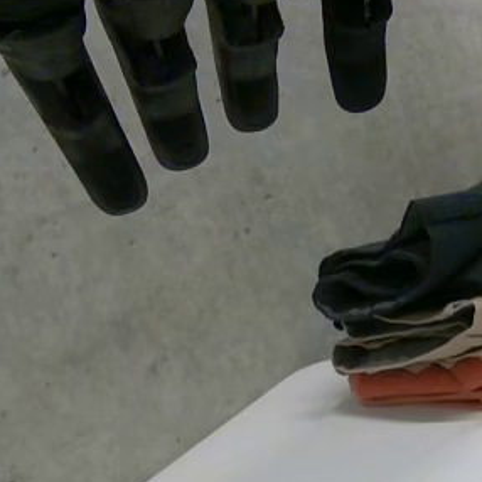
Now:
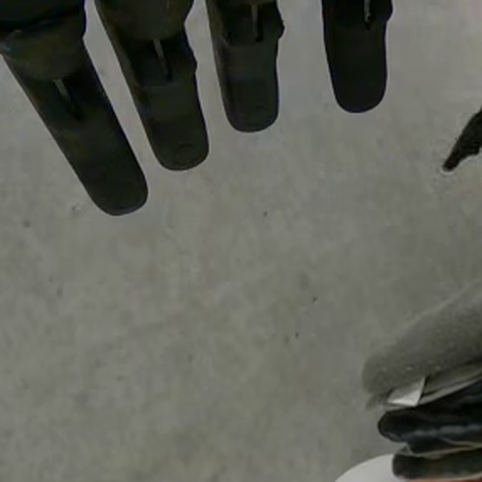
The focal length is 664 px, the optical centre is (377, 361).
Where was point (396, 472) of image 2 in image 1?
[337, 365]
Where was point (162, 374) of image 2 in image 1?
[100, 256]
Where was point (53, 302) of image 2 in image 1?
out of view
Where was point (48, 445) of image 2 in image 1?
out of view
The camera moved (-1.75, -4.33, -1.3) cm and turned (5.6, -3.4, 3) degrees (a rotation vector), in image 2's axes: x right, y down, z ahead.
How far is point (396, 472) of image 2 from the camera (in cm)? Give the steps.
In image 1: (337, 365)
Lens distortion: small
Without the rotation = (337, 365) rotated by (-5.6, 3.4, -3) degrees = (378, 431)
Parallax in y = 431 - 472 = -41 px
Pixels from centre = 431 - 361 = 70 px
Depth = (focal length · move down - pixels from centre · move ahead) / parallax = (664 · (-4.33) - 70 · (-1.3)) / (-41) = (-2875.12 - (-91)) / (-41) = -2784.12 / (-41) = 67.9 cm
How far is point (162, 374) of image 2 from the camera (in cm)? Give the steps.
In image 1: (100, 256)
Lens distortion: small
Without the rotation = (100, 256) rotated by (-5.6, 3.4, -3) degrees = (144, 336)
Parallax in y = 336 - 374 = -38 px
Pixels from centre = 336 - 361 = -25 px
Depth = (focal length · move down - pixels from centre · move ahead) / parallax = (664 · (-4.33) - (-25) · (-1.3)) / (-38) = (-2875.12 - 32.5) / (-38) = -2907.62 / (-38) = 76.5 cm
